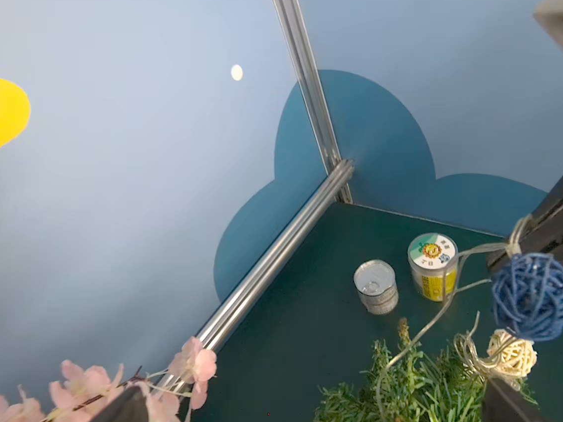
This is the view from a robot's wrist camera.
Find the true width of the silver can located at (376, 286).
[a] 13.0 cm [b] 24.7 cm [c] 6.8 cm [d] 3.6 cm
[c] 6.8 cm

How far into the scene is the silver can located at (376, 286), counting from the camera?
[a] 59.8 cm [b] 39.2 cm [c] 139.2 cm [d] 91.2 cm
[a] 59.8 cm

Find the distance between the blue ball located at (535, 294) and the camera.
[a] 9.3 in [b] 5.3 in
[b] 5.3 in

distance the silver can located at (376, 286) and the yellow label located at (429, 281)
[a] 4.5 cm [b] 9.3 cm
[b] 9.3 cm

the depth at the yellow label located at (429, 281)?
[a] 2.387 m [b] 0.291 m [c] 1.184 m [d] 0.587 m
[d] 0.587 m

